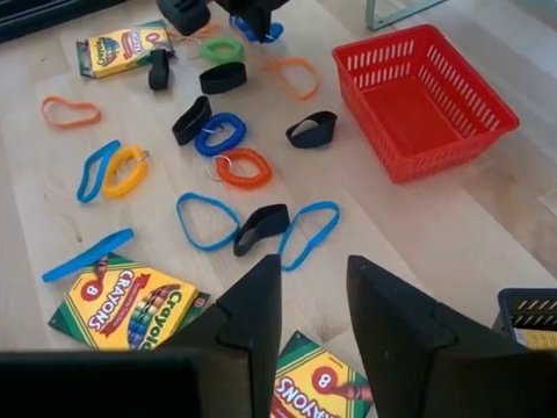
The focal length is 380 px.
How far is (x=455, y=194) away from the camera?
1.130ft

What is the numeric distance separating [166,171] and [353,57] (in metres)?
0.222

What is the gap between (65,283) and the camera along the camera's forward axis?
0.323 m

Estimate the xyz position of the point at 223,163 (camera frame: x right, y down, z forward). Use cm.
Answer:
(-5.4, -4.5, 37.2)

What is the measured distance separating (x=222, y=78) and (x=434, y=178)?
0.249 m

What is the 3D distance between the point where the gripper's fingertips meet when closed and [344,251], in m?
0.219

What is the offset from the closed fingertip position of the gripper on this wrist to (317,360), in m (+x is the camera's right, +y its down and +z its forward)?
(0.016, 0.090, 0.159)

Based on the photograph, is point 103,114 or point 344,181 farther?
point 103,114

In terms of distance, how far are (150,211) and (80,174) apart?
93mm

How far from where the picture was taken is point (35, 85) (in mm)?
459

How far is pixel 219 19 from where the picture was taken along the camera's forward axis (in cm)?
50.3

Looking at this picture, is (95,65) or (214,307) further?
(95,65)

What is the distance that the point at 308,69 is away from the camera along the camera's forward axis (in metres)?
0.443

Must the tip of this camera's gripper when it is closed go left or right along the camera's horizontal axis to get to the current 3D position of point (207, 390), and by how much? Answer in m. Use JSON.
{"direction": "left", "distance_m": 0.019}

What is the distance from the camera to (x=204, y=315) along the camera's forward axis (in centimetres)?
6.9

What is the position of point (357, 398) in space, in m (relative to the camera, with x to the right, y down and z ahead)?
(0.054, 0.129, 0.255)

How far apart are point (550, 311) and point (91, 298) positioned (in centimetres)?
33.8

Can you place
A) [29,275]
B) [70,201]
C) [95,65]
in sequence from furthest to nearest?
[95,65] → [70,201] → [29,275]

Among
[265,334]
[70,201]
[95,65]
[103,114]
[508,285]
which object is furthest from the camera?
[95,65]

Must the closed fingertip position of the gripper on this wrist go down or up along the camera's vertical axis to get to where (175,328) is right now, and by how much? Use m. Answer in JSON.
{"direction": "down", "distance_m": 0.074}

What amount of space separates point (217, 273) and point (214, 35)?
1.071 ft

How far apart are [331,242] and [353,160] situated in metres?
0.092

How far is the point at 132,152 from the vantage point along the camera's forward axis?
38.5cm

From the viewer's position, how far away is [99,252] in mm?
328

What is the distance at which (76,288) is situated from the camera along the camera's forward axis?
0.309 metres

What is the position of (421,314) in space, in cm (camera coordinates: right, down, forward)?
(2.7, 2.0, 7.1)

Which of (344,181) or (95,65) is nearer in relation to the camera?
(344,181)
